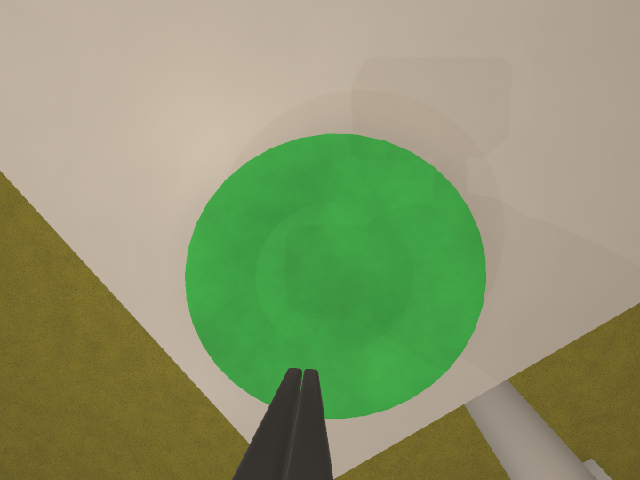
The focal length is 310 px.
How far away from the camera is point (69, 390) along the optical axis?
3.681 ft

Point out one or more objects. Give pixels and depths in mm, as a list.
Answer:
- plate (336,272): 247 mm

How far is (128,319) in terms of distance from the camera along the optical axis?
106.4cm

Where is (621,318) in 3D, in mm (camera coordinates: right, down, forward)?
(1037, 270, 1076)

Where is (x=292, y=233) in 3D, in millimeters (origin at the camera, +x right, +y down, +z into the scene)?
(-21, -5, 240)

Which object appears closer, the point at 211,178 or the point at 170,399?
the point at 211,178

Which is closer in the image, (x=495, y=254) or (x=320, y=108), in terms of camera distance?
(x=320, y=108)

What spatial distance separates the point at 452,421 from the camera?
1162 mm

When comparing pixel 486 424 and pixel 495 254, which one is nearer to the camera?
pixel 495 254

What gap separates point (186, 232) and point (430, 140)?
7.77 inches

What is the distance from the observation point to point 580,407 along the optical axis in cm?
115.3

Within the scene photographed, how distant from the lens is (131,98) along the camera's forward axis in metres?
0.222

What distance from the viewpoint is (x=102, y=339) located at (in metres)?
1.079

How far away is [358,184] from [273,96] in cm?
8.7

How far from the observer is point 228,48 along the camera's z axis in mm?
215

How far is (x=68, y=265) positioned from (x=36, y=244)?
11.3 cm

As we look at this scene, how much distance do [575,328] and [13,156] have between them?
0.461 metres

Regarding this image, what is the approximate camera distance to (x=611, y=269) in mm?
252
